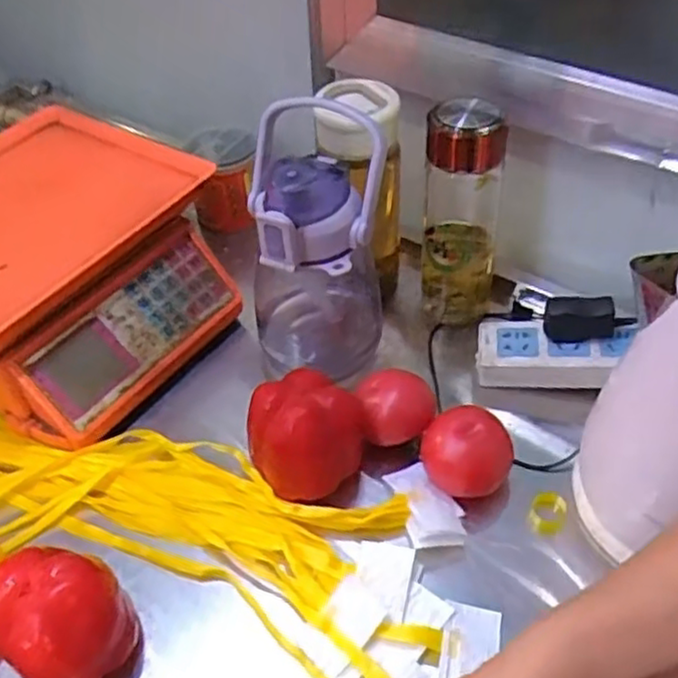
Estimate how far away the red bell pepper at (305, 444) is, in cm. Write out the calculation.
Edges: (305, 368), (305, 502)
True size: about 10.2 cm
Size in pixels = 502 - 368 = 134 px
Focal length: about 720 px
Distance from the camera = focal length * true size / size in pixels = 720 * 10.2 / 134 = 54.8 cm
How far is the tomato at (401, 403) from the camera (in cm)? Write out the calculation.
Edges: (356, 396), (434, 396)
True size: about 6.3 cm
Size in pixels = 434 - 356 = 78 px
Distance from the camera = focal length * true size / size in pixels = 720 * 6.3 / 78 = 58.2 cm
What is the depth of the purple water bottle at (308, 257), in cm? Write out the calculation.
Edges: (319, 97), (312, 368)
True size: about 22.4 cm
Size in pixels = sqrt((319 - 312)^2 + (368 - 97)^2) = 271 px
Distance from the camera = focal length * true size / size in pixels = 720 * 22.4 / 271 = 59.5 cm
